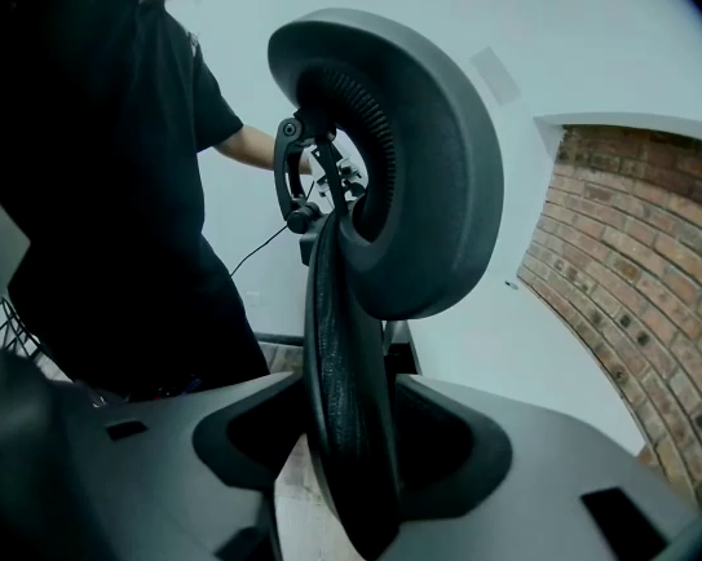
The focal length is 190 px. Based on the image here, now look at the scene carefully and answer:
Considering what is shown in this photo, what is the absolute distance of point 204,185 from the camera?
2.428ft

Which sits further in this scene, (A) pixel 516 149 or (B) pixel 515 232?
(B) pixel 515 232

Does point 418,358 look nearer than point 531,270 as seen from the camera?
Yes

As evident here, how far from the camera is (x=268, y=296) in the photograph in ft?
3.459

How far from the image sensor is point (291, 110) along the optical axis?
1.991 feet

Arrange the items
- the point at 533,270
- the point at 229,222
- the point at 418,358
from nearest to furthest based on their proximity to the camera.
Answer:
the point at 418,358
the point at 533,270
the point at 229,222

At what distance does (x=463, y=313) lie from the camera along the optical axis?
0.516 meters

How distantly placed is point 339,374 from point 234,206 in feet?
3.185

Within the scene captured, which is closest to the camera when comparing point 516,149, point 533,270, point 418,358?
point 418,358

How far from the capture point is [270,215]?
0.822 meters

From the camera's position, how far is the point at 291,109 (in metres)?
0.604

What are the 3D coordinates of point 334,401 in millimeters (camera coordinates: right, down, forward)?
(-7, 51, 74)

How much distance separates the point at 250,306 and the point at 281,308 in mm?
203

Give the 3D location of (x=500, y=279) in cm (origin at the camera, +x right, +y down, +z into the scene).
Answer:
(64.0, -0.3, 71.2)

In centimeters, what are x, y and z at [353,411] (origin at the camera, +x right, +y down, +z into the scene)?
(0.1, 5.5, 7.2)

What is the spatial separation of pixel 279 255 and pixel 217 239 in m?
0.345

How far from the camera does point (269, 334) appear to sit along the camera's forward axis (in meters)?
1.216

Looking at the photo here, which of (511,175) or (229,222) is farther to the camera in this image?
(229,222)

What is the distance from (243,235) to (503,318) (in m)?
1.104

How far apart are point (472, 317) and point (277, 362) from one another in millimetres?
1133

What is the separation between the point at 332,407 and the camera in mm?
73

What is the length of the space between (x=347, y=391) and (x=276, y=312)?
113.5 centimetres

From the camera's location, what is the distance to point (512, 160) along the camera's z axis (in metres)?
0.564
